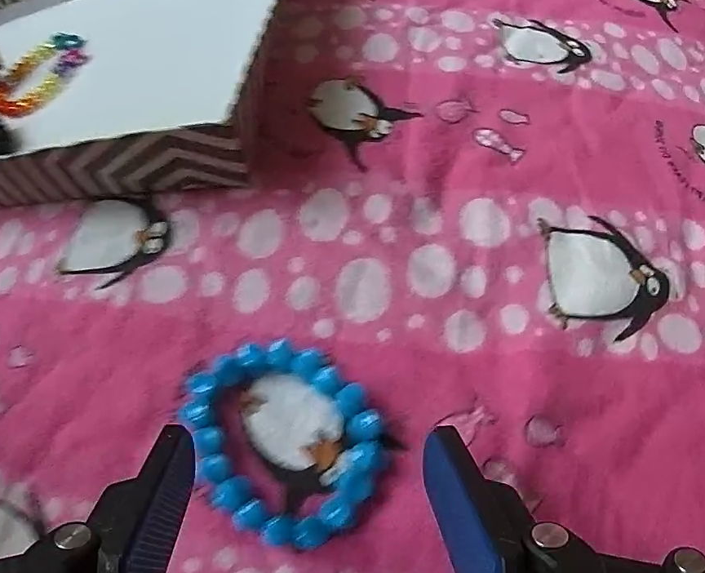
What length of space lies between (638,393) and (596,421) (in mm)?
19

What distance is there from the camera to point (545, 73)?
0.732 feet

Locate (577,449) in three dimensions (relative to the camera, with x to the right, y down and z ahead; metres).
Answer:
(0.071, 0.049, 0.139)

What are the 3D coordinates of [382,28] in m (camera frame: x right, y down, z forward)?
(0.019, -0.139, 0.247)

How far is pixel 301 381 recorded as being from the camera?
15.6 centimetres

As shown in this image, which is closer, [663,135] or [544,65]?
[663,135]

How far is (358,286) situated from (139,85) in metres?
0.17

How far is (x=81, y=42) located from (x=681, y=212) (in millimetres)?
357

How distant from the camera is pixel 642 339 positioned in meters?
0.15

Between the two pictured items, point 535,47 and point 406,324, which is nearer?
point 406,324

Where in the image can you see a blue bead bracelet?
(286,450)

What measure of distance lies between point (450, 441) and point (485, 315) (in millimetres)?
64

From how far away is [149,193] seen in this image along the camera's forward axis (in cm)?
19.9

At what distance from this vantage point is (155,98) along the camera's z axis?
23.2 centimetres

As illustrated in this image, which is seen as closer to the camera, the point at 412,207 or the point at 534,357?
the point at 534,357

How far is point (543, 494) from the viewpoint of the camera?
134 mm

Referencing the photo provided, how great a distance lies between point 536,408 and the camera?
0.15 m

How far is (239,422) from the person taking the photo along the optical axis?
151 mm
